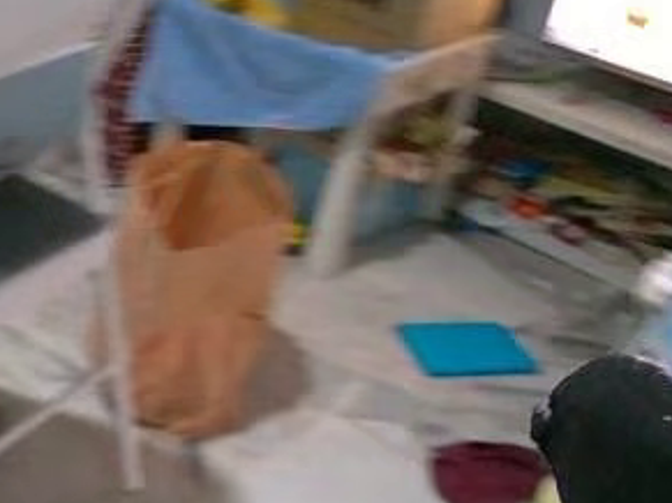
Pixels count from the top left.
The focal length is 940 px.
Depth ordering question: the surface at (75, 183) in front of the surface at (615, 384) relative to the camera?
Answer:
Nope.
Distance of the orange-brown paper bag near (197, 278) from the lens? Tell me briefly.
Answer:
Roughly 116 centimetres.
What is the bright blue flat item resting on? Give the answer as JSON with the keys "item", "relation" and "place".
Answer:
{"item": "bright blue flat item", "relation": "on", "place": "floor"}
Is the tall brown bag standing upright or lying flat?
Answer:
The tall brown bag is standing upright.
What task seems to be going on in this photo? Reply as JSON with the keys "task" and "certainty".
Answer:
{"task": "possibly tidying or picking up items in a cluttered room", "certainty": "low"}
What's the depth of the surface at (118, 439) in this frame? Tell me briefly.
Answer:
Around 111 centimetres.
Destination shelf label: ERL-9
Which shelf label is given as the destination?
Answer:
ERL-9
Less than 200 centimetres from the camera: is that where the surface at (245, 492) is?
Answer:
Yep.
